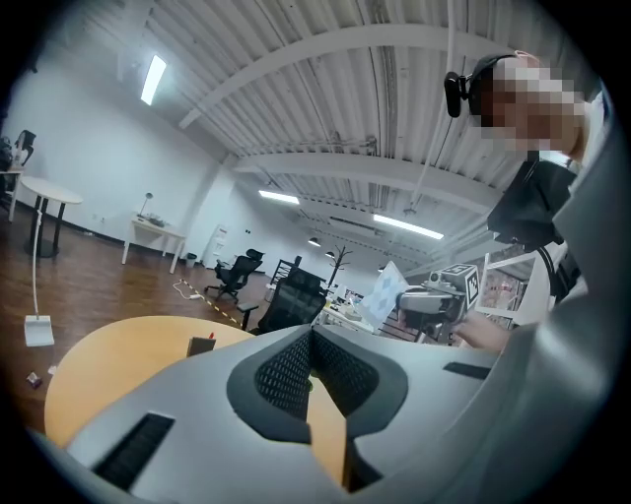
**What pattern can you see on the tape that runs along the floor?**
The floor tape has yellow and black stripes.

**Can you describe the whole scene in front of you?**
I'm in a large, open office with white walls, a dark wooden floor and a ribbed white ceiling. A rounded wooden tabletop is just beyond my gripper, with black office chairs and white tables farther back. On the right, a person wearing something dark on their head stands close by, near a device with a black-and-white marker cube.

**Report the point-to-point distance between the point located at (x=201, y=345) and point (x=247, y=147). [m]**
About 3.73 m

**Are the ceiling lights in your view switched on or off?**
On

